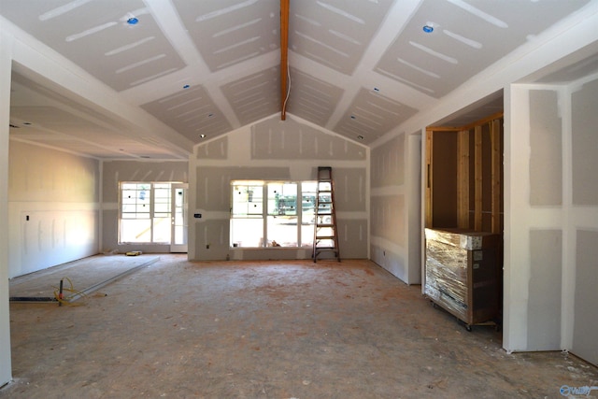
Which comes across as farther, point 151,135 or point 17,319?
point 151,135

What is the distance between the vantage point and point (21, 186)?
5.71 metres

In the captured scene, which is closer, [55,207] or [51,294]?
[51,294]

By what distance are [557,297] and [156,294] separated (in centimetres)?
483

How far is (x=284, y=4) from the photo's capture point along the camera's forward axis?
9.73ft

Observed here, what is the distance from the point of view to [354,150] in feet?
24.3

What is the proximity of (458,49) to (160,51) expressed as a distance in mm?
2895

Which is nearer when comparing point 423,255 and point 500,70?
point 500,70

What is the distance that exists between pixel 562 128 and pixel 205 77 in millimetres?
3961

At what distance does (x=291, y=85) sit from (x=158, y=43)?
267 centimetres

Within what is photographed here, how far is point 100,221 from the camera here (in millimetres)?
8094

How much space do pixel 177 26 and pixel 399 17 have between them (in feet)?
6.68

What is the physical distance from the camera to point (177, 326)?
11.4 ft

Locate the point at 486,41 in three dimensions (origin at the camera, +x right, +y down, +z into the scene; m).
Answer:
(1.57, -1.32, 2.64)

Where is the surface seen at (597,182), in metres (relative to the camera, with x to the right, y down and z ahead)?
(2.47, -0.14, 2.61)

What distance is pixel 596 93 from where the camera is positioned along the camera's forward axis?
8.57 ft

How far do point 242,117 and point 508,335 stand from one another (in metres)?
5.60

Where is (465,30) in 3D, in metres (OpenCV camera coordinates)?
(1.38, -1.40, 2.60)

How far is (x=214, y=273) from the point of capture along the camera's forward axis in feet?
19.8

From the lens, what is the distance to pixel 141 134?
491cm

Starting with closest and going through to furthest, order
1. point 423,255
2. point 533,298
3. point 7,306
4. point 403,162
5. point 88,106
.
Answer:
1. point 7,306
2. point 533,298
3. point 88,106
4. point 423,255
5. point 403,162

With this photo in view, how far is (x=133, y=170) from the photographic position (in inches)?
319

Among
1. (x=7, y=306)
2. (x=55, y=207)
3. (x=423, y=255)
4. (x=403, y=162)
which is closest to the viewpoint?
(x=7, y=306)
